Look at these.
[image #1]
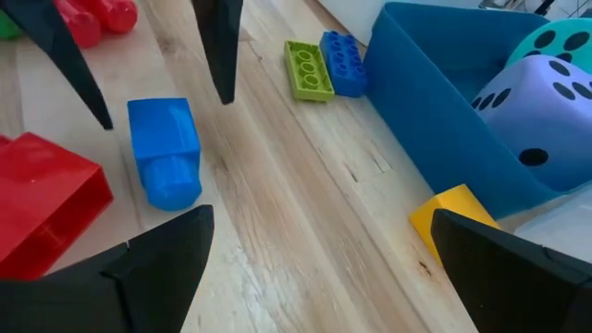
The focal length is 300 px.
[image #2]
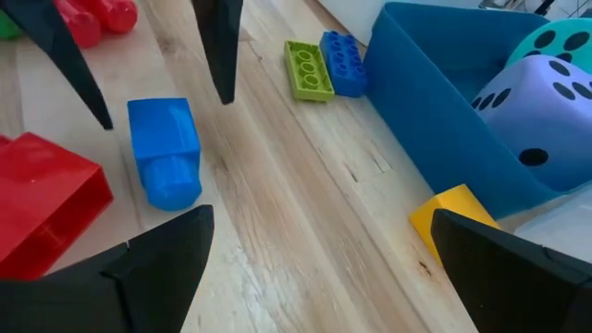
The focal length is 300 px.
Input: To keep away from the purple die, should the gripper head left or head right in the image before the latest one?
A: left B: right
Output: A
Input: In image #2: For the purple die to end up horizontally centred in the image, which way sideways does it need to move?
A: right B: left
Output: B
